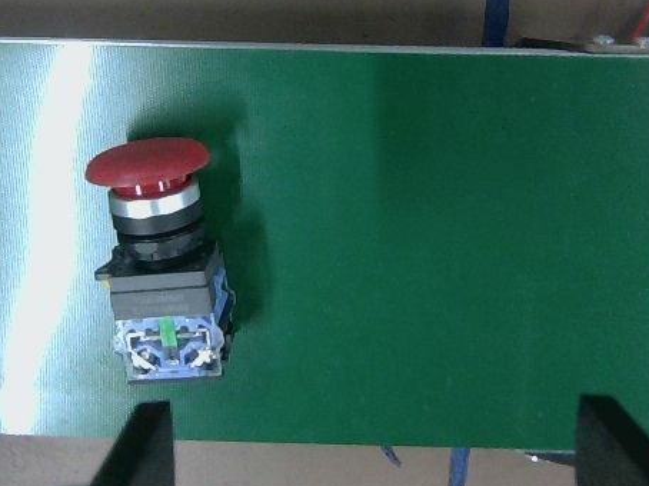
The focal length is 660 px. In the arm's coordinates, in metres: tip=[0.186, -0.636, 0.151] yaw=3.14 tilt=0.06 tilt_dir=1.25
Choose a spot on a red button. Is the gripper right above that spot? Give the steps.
Red button: pixel (152, 167)
Where the gripper would land: (358, 293)
Gap right in the image ~ -0.064 m
Gap up in the image ~ 0.053 m
Image right, in the arm's axes = (cos(yaw), sin(yaw)) = (cos(3.14), sin(3.14)) = (-1.000, 0.002)
Image up, in the arm's axes = (-sin(yaw), cos(yaw)) = (-0.002, -1.000)
Move = gap right * image right + gap up * image up = -0.064 * (-1.000, 0.002) + 0.053 * (-0.002, -1.000) = (0.064, -0.053) m
Target = tip + move = (0.186, -0.636) + (0.064, -0.053) = (0.250, -0.689) m
Length of the move = sqrt(0.064**2 + (-0.053)**2) = 0.083 m
Lined up (within 0.02 m)? 0.083 >= 0.02, so no
